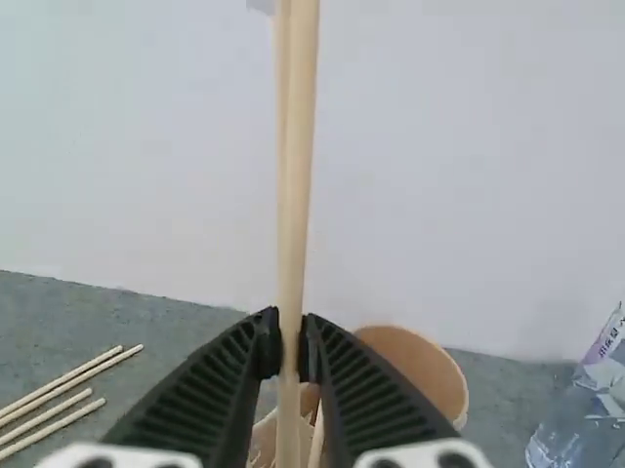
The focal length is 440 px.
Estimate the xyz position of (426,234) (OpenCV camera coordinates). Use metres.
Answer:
(0.135, 0.003, 0.502)

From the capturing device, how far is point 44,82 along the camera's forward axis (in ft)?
1.41

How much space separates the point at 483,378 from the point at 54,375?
44.1cm

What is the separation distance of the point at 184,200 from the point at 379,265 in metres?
0.24

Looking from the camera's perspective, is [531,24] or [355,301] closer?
[531,24]

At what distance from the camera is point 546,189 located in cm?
47.4

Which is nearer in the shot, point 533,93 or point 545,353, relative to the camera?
point 533,93

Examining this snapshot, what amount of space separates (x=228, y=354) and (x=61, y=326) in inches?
17.24

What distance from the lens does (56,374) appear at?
41.1cm

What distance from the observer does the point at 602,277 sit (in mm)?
529

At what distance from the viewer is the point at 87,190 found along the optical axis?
485 mm

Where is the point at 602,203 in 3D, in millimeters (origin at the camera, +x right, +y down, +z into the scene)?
(318, -31, 480)

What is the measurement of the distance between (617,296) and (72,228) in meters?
0.65

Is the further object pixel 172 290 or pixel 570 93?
pixel 172 290

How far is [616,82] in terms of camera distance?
41.6cm

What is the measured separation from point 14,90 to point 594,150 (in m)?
0.58

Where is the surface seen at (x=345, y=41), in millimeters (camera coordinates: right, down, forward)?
(35, -173, 403)

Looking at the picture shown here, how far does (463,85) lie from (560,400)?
310 mm

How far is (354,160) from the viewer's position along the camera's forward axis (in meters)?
0.46

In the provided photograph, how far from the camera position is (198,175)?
475 mm

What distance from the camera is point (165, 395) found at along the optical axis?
0.09m
